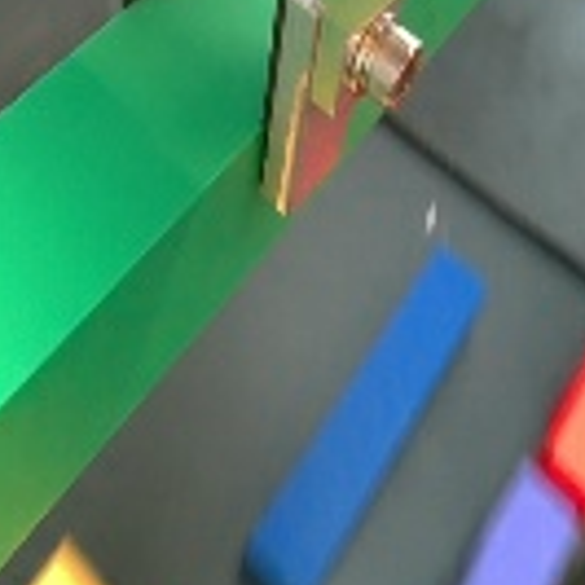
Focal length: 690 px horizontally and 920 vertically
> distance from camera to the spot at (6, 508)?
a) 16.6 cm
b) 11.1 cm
b) 11.1 cm
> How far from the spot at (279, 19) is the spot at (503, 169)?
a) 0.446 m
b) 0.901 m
a) 0.446 m
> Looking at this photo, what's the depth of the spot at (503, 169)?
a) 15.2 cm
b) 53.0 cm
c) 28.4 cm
b) 53.0 cm
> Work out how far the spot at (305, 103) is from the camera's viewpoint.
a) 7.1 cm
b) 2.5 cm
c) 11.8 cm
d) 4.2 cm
c) 11.8 cm
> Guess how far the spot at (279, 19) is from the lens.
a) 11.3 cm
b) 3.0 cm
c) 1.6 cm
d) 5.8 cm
a) 11.3 cm
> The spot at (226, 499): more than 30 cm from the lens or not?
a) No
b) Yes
b) Yes
